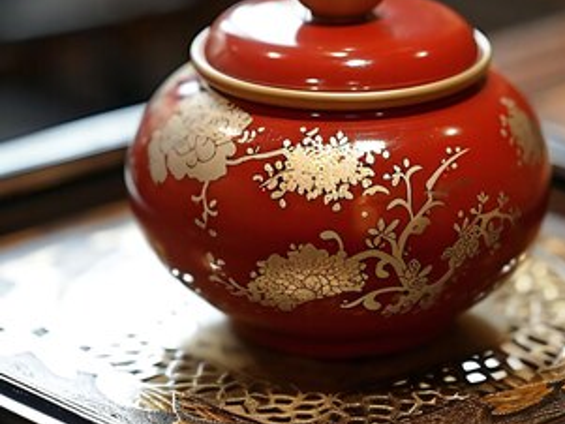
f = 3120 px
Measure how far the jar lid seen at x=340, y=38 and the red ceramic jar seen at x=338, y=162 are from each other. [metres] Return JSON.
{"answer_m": 0.038}
